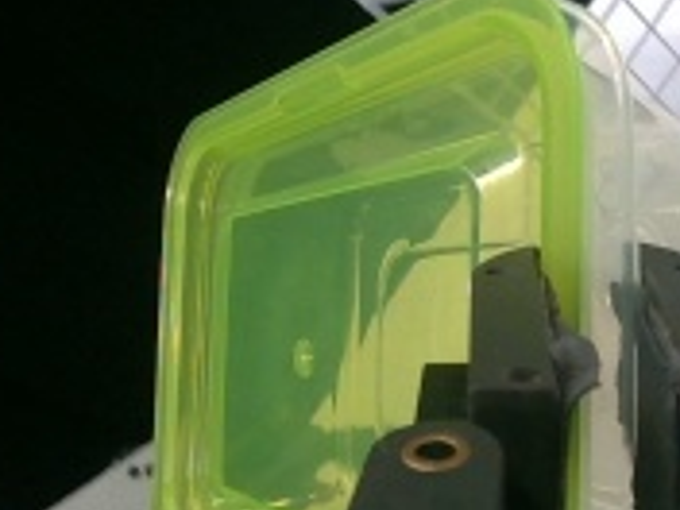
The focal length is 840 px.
Input: Compute the depth of the spot at 241,59 in camera coordinates. [centimeters] Leave out the unit.
Output: 118.4
Input: please estimate depth for the spot at 71,241
[centimeters] Leave out the unit.
Output: 117.6
Input: Depth ordering question: the spot at 210,36 in front of the spot at 527,314 relative to the camera?
Output: no
